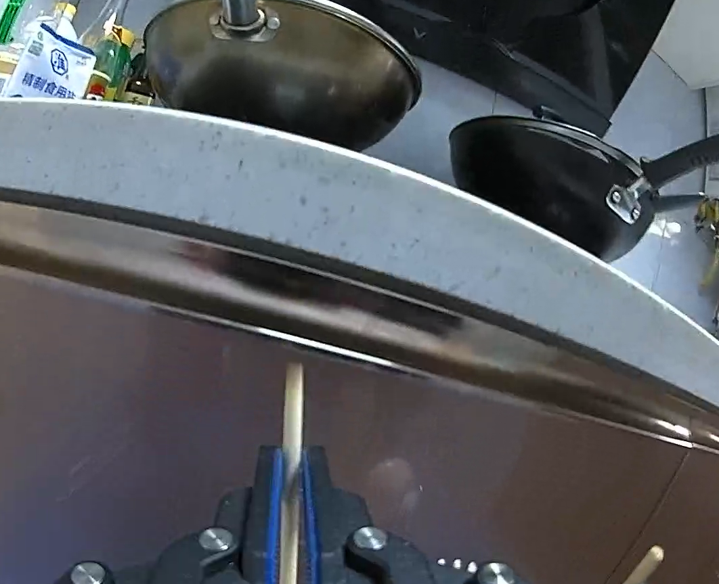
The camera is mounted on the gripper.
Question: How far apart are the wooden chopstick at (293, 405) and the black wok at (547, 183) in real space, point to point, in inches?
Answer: Somewhere around 17.1 inches.

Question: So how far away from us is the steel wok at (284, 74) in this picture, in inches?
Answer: 13.6 inches, roughly.

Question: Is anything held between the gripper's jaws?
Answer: Yes, a thin, light-coloured stick is held between them.

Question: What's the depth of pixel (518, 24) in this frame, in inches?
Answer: 24.5 inches or so.

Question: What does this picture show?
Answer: A gripper holds a thin wooden stick in front of a kitchen counter with pans, bottles and a white packet on it.

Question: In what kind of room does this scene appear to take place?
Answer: It appears to be a kitchen.

